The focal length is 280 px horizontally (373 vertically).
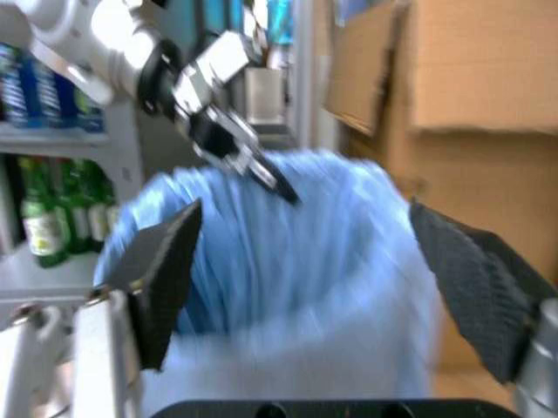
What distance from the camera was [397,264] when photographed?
191 millimetres

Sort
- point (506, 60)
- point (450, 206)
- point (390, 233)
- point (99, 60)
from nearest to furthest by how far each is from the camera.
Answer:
point (390, 233), point (99, 60), point (506, 60), point (450, 206)

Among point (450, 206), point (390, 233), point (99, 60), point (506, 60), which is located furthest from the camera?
point (450, 206)

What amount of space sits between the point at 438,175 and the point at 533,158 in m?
0.16

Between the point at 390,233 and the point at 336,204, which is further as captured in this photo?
the point at 336,204

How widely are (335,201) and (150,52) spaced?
233 mm

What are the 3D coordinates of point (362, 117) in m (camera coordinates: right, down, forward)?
(0.155, -0.125, 0.502)

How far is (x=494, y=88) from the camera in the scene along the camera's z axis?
423mm

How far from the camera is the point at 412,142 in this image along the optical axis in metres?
0.50

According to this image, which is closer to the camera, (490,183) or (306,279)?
(306,279)

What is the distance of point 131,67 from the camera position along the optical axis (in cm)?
30.2

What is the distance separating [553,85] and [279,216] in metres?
0.44

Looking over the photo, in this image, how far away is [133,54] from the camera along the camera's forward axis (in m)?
0.30

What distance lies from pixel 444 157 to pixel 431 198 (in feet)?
0.20

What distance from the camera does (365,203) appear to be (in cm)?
26.8

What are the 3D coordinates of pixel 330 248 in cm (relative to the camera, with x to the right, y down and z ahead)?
(6.4, 3.3, 32.4)

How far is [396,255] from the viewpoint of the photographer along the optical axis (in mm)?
194

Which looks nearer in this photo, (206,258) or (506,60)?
(206,258)

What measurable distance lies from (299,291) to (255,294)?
5.4 cm

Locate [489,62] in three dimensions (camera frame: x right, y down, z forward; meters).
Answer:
(0.328, -0.170, 0.425)

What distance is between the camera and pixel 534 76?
0.42 metres

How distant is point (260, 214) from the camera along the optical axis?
33.9 cm

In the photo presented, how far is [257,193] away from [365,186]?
0.418 ft
